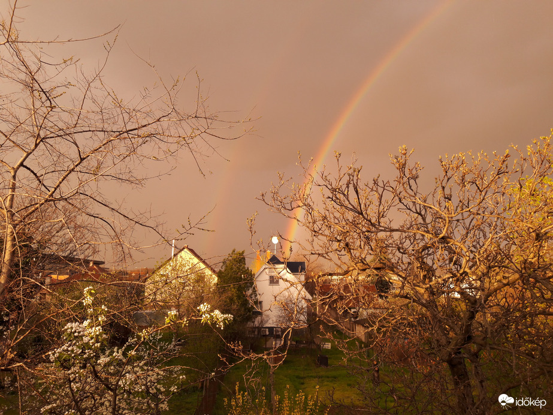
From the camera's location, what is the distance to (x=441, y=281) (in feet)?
14.1

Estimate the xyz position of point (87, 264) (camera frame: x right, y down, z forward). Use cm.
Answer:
(-233, 70, 434)

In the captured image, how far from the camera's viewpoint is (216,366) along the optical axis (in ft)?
39.9

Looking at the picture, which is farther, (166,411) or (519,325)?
(166,411)

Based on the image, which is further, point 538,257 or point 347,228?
point 347,228

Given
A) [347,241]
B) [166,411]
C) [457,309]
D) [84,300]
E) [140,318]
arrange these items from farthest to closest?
1. [166,411]
2. [457,309]
3. [140,318]
4. [347,241]
5. [84,300]

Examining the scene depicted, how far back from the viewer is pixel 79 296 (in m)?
8.91

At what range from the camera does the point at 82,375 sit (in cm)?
390

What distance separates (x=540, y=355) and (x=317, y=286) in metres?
2.63

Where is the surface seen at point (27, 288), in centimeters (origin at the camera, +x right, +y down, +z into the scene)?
(-291, 95, 412)

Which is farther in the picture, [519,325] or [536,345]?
[519,325]

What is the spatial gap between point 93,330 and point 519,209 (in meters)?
4.88

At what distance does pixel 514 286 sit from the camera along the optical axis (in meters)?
4.26

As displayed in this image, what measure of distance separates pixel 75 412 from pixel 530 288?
516 centimetres

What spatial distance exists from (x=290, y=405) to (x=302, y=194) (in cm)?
1044

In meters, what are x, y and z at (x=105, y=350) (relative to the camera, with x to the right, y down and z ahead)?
(-4.53, 3.78, 9.34)

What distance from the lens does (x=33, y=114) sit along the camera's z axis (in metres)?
3.11

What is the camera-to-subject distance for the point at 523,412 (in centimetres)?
594

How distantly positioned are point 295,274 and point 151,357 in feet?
7.88

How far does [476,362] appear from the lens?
376 cm

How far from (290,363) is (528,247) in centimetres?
2059

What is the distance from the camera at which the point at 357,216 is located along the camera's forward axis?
4.63 meters

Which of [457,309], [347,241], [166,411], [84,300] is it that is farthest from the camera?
[166,411]
